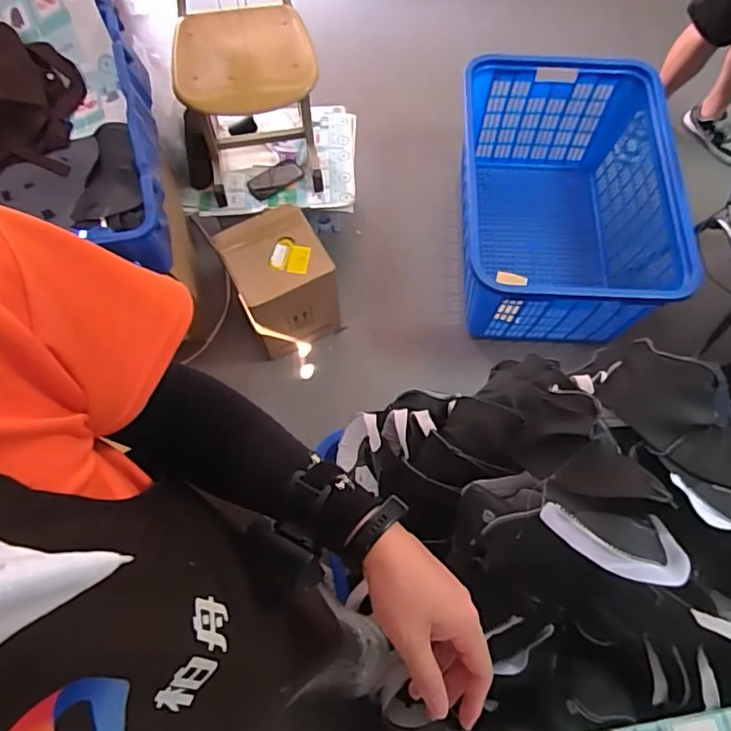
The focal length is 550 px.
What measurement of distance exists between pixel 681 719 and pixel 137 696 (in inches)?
29.16

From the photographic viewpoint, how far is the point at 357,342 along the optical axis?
1772mm

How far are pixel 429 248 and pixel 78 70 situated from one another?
3.591 feet

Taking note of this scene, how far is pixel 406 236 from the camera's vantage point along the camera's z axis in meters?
1.902

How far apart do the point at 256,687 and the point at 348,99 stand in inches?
85.02

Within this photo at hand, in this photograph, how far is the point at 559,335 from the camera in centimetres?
169.2

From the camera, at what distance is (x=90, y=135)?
1.201 m

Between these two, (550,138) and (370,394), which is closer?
(370,394)

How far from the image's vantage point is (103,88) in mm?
1215

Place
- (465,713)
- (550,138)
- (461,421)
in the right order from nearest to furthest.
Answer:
(465,713)
(461,421)
(550,138)

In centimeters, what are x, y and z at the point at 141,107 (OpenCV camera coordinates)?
(-50.2, -57.9, 125.3)

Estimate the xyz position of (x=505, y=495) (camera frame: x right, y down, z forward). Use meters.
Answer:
(0.205, 0.190, 0.807)

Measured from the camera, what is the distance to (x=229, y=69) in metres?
1.368

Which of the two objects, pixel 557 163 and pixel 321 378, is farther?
pixel 557 163

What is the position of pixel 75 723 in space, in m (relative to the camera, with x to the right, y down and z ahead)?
(-0.154, 0.190, 0.297)

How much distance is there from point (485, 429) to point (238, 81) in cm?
104.0

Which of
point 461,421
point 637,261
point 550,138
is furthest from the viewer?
point 550,138

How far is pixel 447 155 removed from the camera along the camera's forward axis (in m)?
1.982

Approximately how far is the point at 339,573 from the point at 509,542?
466 mm

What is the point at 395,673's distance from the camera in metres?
1.004

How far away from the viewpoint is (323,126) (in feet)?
5.757

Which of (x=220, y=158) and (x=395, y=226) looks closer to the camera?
(x=220, y=158)

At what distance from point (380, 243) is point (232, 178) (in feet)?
1.722
